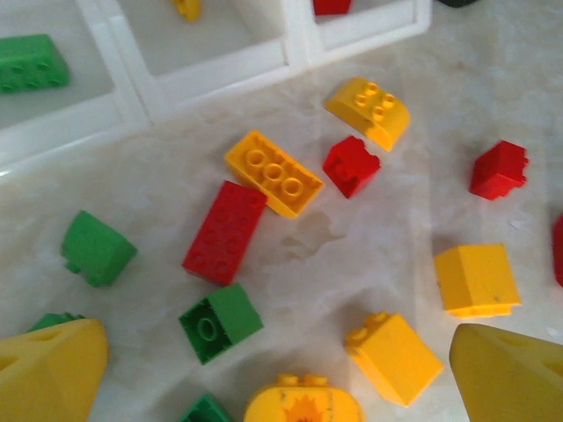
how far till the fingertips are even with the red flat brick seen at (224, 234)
12.0 centimetres
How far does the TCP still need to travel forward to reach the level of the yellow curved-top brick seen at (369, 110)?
20.2 centimetres
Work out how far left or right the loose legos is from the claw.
left: 1.0 centimetres
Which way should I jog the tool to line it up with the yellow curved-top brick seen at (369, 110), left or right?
right
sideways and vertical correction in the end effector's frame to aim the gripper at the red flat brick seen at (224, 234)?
left: 3.4 centimetres, down: 3.5 centimetres
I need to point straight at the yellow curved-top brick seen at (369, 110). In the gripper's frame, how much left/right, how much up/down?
right: 6.9 centimetres, up: 2.7 centimetres
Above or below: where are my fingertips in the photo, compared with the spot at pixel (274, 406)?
above
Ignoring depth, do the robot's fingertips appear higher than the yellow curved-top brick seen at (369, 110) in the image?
no
